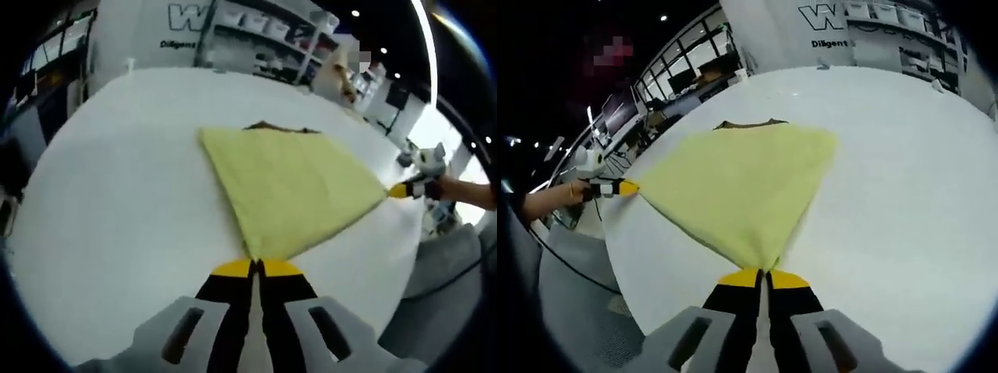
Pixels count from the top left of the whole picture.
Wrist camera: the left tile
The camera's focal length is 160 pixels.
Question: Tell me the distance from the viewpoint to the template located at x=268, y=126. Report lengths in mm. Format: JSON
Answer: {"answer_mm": 310}

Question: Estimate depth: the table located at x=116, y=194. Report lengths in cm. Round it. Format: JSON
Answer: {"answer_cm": 13}

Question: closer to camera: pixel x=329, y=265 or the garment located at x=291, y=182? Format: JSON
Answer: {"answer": "pixel x=329, y=265"}

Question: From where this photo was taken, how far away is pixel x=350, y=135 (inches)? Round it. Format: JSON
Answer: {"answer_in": 22}

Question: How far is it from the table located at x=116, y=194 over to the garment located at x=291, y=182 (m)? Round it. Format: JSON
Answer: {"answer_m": 0.21}

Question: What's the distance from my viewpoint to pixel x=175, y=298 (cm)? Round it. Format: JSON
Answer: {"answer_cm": 9}

